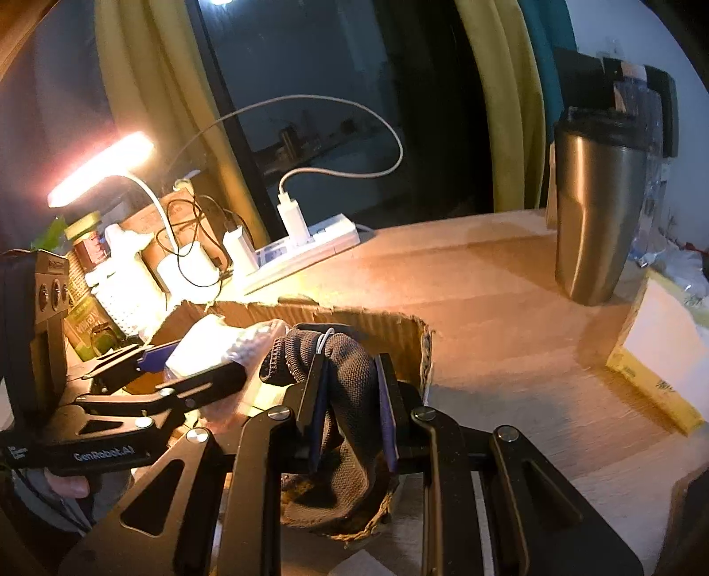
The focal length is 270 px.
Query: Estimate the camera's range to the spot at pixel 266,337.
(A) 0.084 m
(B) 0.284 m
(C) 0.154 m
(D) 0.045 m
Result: C
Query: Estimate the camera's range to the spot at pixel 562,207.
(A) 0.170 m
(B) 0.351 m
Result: A
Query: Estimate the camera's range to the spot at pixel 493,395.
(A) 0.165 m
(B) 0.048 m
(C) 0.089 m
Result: A
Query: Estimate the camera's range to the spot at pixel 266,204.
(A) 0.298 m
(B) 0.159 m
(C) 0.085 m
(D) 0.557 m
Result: D
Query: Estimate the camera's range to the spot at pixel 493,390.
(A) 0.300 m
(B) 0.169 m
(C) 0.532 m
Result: B
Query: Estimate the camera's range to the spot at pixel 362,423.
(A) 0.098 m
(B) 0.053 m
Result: A
